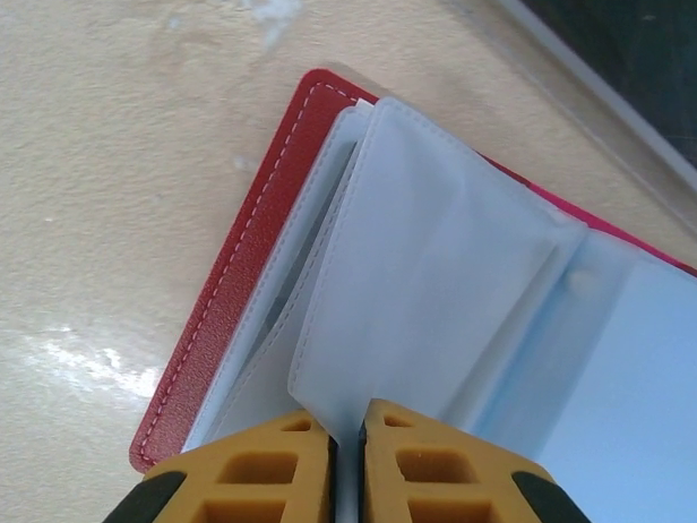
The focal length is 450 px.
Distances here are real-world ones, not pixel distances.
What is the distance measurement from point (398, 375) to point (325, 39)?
7.7cm

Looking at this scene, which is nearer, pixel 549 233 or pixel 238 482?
pixel 238 482

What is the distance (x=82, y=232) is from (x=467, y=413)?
101 millimetres

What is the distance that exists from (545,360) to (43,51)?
13.4 centimetres

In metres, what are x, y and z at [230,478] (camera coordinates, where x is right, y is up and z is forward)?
(-0.019, -0.035, 0.070)

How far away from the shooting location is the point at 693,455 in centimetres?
11.3

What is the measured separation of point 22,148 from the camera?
101 mm

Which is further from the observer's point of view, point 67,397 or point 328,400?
point 67,397

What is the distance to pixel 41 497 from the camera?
0.114m

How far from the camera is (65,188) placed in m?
0.103

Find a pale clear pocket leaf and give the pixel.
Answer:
[439, 264]

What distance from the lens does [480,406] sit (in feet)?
0.343

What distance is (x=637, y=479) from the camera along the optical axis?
0.365 ft

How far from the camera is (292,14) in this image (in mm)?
99

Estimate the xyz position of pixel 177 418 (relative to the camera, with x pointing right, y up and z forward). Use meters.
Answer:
(-0.043, -0.039, 0.111)

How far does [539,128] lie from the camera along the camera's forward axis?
10.6cm

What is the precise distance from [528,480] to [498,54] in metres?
0.089

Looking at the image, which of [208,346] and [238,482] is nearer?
[238,482]
